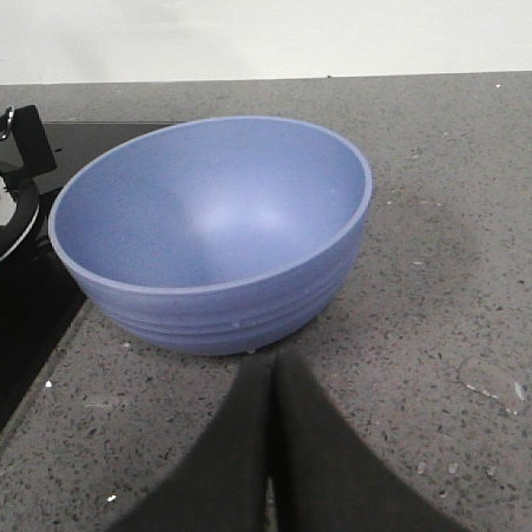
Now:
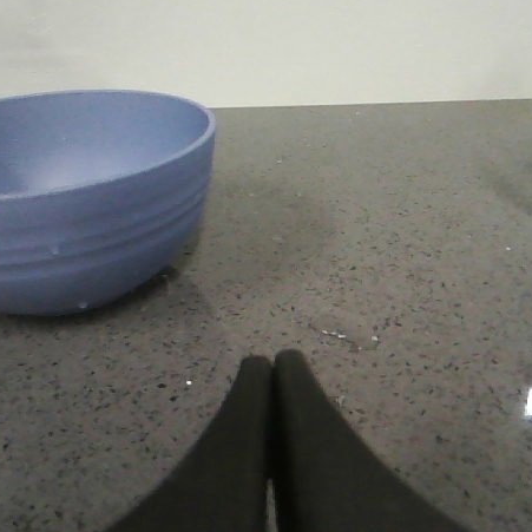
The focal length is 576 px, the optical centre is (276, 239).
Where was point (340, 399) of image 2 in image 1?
[491, 471]
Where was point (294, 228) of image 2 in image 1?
[435, 250]
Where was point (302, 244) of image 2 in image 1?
[445, 273]
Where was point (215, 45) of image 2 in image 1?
[347, 14]
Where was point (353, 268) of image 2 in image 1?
[499, 308]
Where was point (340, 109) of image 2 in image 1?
[478, 80]
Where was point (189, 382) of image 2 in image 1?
hidden
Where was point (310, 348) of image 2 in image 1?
[460, 407]
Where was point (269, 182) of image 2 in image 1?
[406, 185]
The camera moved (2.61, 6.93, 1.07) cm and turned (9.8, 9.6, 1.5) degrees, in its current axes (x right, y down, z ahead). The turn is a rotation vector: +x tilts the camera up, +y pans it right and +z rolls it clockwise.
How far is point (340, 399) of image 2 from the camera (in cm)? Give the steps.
Match in image 1: (491, 471)
Lens distortion: small
With the camera's turn undone = (491, 471) rotated by (-9.8, -9.6, -1.5) degrees = (407, 575)
Parallax in y = 575 − 399 = 176 px
Pixels from centre = 575 − 239 = 336 px
Depth = (focal length × move down − pixels from centre × move ahead) / parallax = (576 × 6.93 − 336 × 1.07) / 176 = (3991.68 − 359.52) / 176 = 3632.16 / 176 = 20.6 cm
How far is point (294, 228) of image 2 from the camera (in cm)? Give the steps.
Match in image 1: (435, 250)
Lens distortion: small
With the camera's turn undone = (435, 250) rotated by (-9.8, -9.6, -1.5) degrees = (338, 345)
Parallax in y = 345 − 228 = 117 px
Pixels from centre = 345 − 239 = 106 px
Depth = (focal length × move down − pixels from centre × move ahead) / parallax = (576 × 6.93 − 106 × 1.07) / 117 = (3991.68 − 113.42) / 117 = 3878.26 / 117 = 33.1 cm
